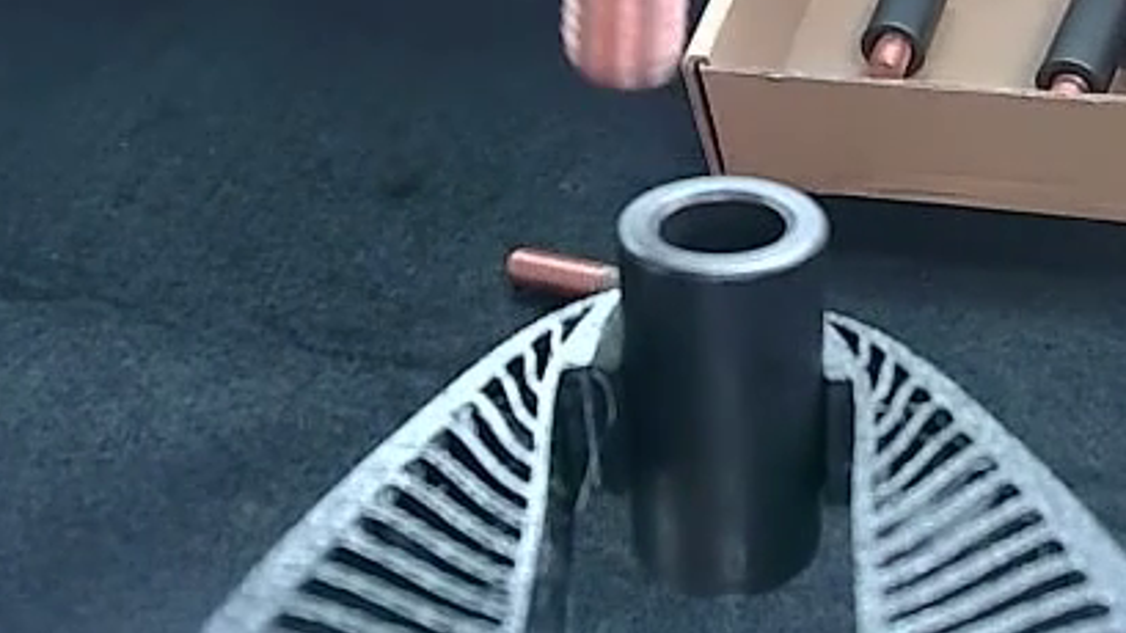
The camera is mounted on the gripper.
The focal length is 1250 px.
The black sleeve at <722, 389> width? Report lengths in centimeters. approximately 2.0 cm
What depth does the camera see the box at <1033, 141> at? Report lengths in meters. approximately 0.276 m
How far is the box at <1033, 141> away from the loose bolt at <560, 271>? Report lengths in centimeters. approximately 11.5 cm
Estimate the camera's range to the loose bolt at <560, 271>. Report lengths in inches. approximately 11.8 in
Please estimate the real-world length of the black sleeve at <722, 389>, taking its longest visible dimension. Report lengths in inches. approximately 1.6 in
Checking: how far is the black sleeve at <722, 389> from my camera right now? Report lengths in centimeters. approximately 11.4 cm
